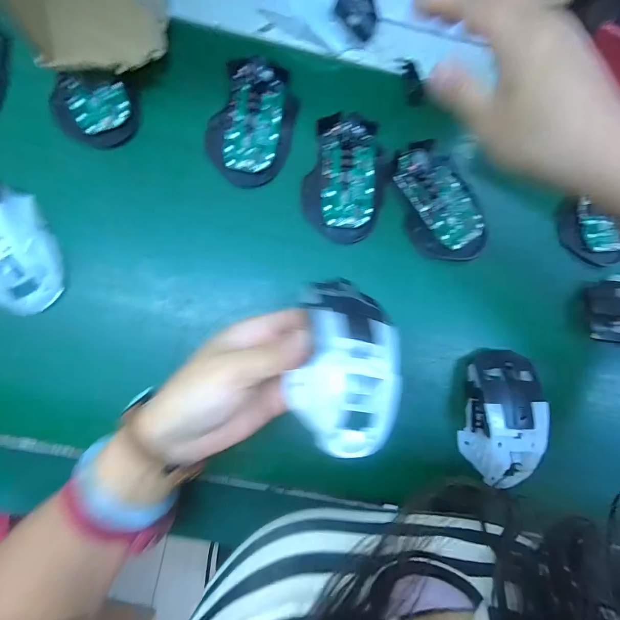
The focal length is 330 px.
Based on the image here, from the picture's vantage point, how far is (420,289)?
1.062 ft

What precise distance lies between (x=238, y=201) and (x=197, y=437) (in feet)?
0.69

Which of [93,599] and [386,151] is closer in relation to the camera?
[93,599]

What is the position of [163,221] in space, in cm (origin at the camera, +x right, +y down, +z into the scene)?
(-13.5, -8.1, 30.1)

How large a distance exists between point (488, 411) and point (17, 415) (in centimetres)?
51.3

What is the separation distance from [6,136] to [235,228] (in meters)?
0.21

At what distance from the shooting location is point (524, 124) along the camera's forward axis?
17.8 cm

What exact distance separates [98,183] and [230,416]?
9.64 inches

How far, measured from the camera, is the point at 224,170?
30.5cm

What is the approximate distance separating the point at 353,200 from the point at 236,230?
11.1 centimetres

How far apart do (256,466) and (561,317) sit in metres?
0.34

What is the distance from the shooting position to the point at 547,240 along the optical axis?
32.0 centimetres

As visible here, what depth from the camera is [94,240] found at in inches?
11.78

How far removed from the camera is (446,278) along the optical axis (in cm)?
33.0

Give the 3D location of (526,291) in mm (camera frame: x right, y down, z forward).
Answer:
(224, -19, 339)

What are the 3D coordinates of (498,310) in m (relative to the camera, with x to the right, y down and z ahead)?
(0.198, 0.001, 0.343)

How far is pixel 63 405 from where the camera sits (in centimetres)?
43.6

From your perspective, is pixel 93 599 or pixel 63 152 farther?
pixel 63 152

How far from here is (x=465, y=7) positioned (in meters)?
0.19

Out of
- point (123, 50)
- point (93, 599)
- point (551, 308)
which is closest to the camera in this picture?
point (93, 599)

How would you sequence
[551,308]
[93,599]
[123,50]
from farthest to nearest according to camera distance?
[551,308], [123,50], [93,599]

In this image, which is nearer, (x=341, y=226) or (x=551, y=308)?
(x=341, y=226)

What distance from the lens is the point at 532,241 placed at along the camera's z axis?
0.32 metres
